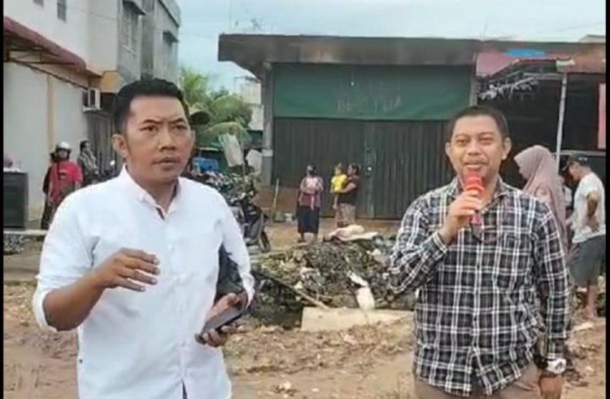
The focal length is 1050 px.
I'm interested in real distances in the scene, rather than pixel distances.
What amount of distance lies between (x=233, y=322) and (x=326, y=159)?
18.0 m

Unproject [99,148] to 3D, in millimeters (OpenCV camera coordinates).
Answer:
(-5057, -1252, 25734)

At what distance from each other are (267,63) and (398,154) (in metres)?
3.11

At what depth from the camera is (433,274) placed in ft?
10.1

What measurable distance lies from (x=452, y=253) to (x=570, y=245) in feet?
20.1

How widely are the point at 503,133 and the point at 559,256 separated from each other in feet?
1.34

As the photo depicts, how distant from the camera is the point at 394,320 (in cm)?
834

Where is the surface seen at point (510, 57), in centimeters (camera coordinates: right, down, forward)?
(340, -235, 1731)

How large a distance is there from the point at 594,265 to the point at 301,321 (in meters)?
2.51

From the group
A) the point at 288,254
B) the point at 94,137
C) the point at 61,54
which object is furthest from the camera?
the point at 94,137

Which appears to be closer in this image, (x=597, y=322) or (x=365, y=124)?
(x=597, y=322)

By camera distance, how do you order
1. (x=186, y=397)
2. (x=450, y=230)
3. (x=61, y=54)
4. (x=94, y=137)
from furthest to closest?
1. (x=94, y=137)
2. (x=61, y=54)
3. (x=450, y=230)
4. (x=186, y=397)

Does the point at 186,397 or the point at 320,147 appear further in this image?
the point at 320,147

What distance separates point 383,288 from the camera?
990 centimetres

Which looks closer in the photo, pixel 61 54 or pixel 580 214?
pixel 580 214

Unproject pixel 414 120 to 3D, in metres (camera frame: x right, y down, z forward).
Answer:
(2.13, -1.54, 20.31)

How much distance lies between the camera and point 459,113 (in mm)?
3203

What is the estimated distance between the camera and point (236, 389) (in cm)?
634

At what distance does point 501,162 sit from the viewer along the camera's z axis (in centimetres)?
325

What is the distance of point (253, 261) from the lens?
11.1 metres

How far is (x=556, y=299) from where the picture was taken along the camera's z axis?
3180mm

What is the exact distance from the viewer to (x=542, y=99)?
1820 centimetres

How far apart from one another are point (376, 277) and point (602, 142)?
6845 millimetres
